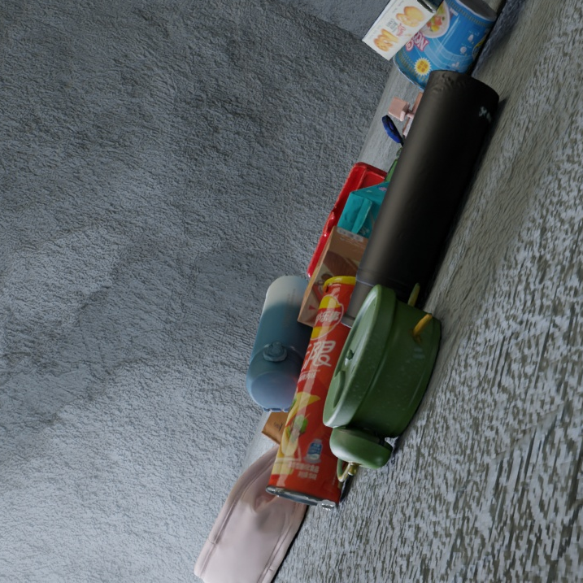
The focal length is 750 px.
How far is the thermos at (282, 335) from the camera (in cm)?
83.2
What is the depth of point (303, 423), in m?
0.683
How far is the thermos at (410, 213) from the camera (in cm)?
68.9
